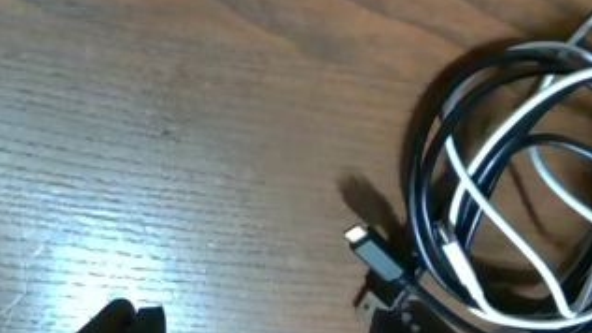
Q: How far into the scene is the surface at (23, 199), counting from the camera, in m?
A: 0.195 m
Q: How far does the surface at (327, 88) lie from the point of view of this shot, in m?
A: 0.213 m
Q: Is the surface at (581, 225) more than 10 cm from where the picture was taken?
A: yes
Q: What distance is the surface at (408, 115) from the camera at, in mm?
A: 226 mm
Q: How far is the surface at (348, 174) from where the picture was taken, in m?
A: 0.228 m
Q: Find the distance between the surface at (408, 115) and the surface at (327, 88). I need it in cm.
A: 3.4 cm
